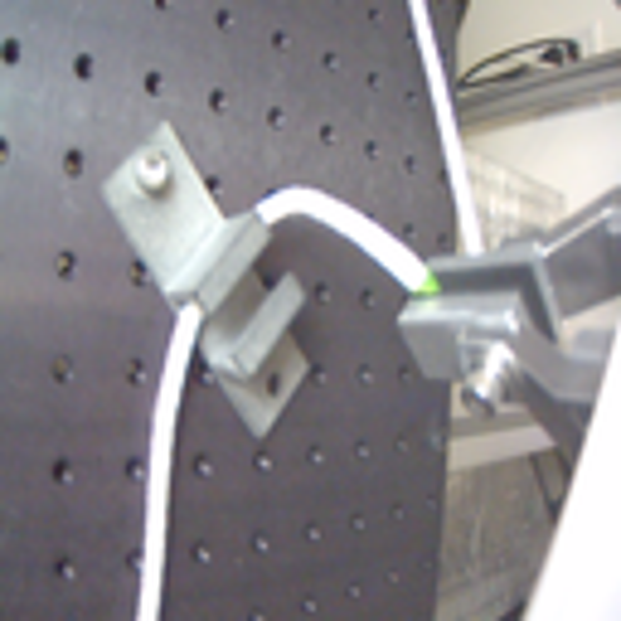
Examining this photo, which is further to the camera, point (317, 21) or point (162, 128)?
point (317, 21)

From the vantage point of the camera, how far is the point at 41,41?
0.451 feet

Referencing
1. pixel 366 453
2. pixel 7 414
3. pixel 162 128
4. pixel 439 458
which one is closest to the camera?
pixel 7 414

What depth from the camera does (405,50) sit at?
0.230 m

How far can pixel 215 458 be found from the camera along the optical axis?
176 millimetres

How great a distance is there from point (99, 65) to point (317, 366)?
119 millimetres

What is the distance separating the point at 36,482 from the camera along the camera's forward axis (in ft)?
0.458

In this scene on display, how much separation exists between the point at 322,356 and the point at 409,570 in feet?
0.323

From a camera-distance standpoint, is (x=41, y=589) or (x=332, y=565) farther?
(x=332, y=565)

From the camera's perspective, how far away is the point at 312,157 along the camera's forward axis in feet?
0.655

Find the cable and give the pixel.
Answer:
(327,220)

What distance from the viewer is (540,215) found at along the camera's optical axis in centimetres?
54.3

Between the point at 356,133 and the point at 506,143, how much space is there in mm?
910

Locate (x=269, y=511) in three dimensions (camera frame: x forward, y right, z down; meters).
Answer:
(0.189, -0.018, 0.057)

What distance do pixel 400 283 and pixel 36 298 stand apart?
151mm

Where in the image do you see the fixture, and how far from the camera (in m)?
[235, 303], 0.177 m

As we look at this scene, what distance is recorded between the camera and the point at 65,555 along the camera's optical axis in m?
0.145

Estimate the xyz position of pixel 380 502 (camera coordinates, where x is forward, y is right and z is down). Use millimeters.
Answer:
(224, 30, 64)

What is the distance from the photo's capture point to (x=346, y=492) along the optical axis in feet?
0.694
